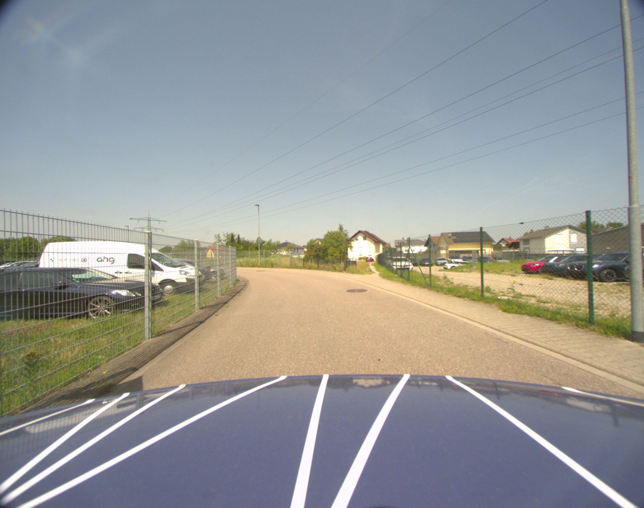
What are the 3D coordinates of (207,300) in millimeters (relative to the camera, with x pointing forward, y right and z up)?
(8914, -4225, -1719)

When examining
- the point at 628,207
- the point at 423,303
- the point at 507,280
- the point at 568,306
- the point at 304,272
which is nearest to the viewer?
the point at 628,207

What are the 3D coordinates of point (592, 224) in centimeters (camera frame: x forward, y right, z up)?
(399, 460, 51)

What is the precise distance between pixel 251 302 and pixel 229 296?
74.7 inches

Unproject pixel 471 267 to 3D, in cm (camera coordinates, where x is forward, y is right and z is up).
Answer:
(2539, 1612, -144)

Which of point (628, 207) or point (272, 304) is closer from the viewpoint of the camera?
point (628, 207)

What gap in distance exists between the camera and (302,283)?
14.0m

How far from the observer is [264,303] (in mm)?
8682

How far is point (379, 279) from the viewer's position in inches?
563

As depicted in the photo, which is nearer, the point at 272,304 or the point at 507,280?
the point at 272,304

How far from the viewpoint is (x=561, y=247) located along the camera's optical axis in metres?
49.9

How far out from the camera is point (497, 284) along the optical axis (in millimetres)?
13767

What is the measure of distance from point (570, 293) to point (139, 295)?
51.3ft

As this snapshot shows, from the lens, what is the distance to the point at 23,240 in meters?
2.61

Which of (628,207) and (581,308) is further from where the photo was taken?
(581,308)

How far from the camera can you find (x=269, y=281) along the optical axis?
51.4 feet

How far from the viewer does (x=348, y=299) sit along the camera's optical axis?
28.7ft

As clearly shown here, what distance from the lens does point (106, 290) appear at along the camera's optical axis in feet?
12.2

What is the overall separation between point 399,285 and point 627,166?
28.0 feet

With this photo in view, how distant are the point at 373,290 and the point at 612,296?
986 cm

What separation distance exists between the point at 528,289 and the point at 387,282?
7.15 m

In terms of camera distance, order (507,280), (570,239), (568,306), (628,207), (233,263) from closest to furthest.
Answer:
(628,207) → (568,306) → (233,263) → (507,280) → (570,239)

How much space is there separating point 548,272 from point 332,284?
48.4 ft
